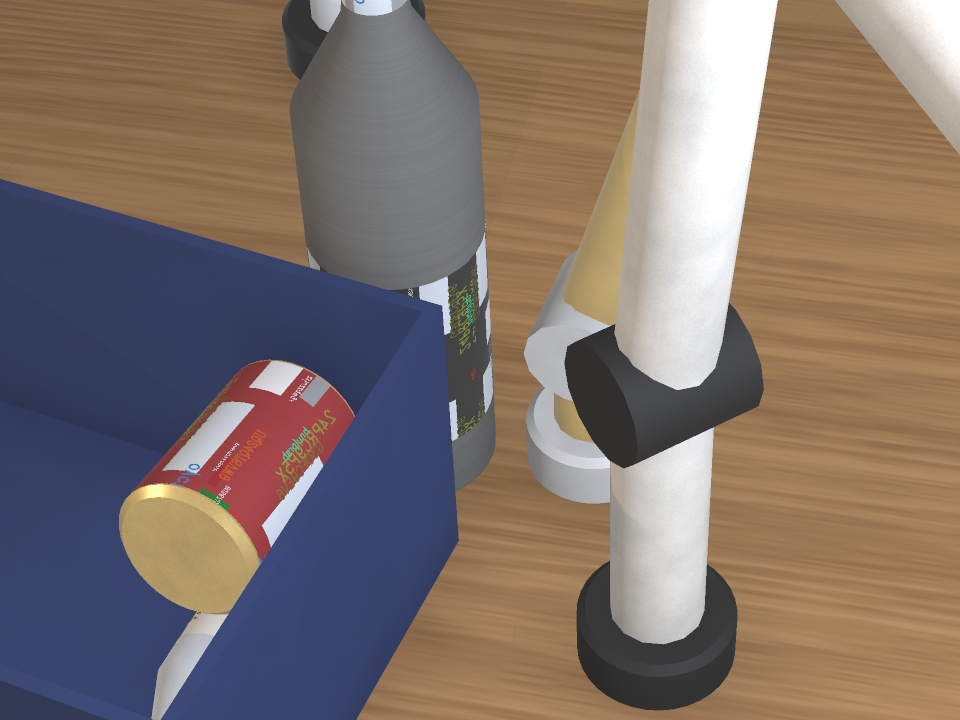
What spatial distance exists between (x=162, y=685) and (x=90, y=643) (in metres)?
0.09

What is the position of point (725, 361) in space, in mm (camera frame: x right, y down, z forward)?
(103, 1, 975)

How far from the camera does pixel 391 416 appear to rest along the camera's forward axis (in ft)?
3.43

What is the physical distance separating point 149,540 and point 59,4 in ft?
1.89

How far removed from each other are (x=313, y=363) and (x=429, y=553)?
0.11 meters

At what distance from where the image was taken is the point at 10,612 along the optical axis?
3.823 ft

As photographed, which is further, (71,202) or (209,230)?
(209,230)

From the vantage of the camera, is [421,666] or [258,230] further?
[258,230]

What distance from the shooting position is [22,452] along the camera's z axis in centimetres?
124.0

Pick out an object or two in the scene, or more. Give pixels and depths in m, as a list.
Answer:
- can (232,484): 1.038 m

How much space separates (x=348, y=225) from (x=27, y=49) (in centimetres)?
49.2

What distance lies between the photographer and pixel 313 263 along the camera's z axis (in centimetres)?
111.8

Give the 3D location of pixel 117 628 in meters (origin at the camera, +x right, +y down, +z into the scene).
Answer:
(-0.181, 0.134, 1.155)

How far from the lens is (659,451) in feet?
3.22

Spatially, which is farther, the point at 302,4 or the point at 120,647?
the point at 302,4

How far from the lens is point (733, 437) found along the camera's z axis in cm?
123.2

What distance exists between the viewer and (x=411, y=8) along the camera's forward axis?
1.03 metres

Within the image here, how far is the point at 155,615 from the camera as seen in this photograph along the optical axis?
1.16m
